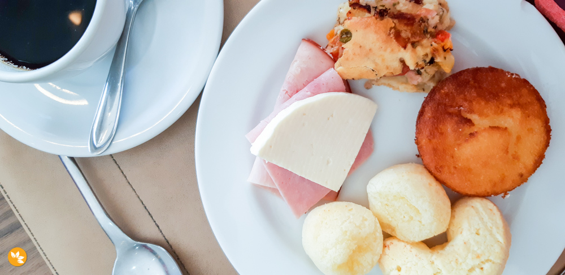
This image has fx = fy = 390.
To grasp the cheese bread ball near (409, 202), what opening width is needed? Round it. Answer in a sentence. Answer: Measured across, the cheese bread ball near (409, 202) comes to 2 inches.
Tell me the distance from the camera to the spoon handle near (94, 202). Round it. Answer in a sentence. Answer: Measured from the camera, the spoon handle near (94, 202) is 9 inches away.
Do you know how wide the golden fried cake near (482, 131) is? Round it. Answer in a sentence. Answer: The real-world width of the golden fried cake near (482, 131) is close to 3 inches.
How wide does the slice of white cheese near (317, 136) measure? Round it. Answer in a sentence. Answer: The width of the slice of white cheese near (317, 136) is 2 inches.
what depth is the folded ham slice near (291, 93) at
Round it. Answer in a sentence. Answer: The camera depth at the folded ham slice near (291, 93) is 9 inches.
Does the folded ham slice near (291, 93) surpass 5 inches in width? (yes/no) Answer: No
What is the distance between the camera and the slice of white cheese near (317, 136)? Round it. Answer in a sentence. Answer: From the lens, the slice of white cheese near (317, 136) is about 8 inches away.
